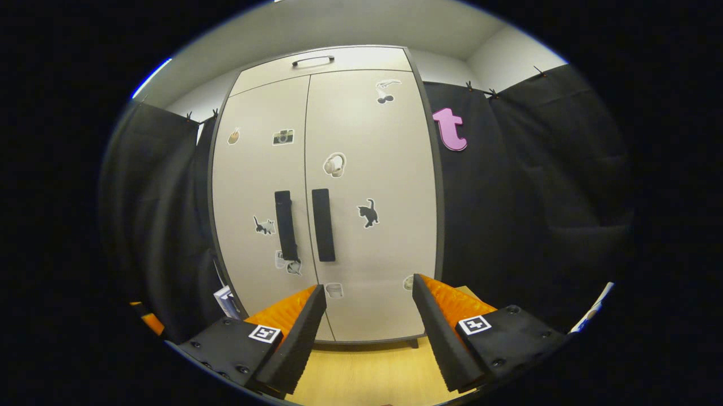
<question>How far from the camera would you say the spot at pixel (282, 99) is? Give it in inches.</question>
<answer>Its depth is about 13.3 in.</answer>
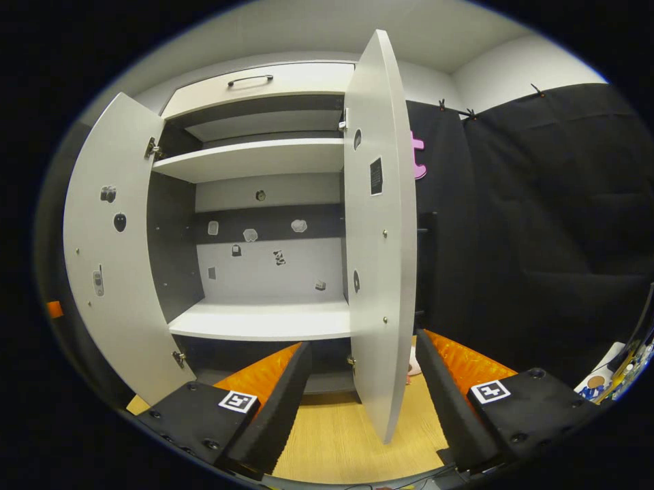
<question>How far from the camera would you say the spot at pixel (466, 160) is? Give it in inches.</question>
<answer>Its depth is about 13.4 in.</answer>
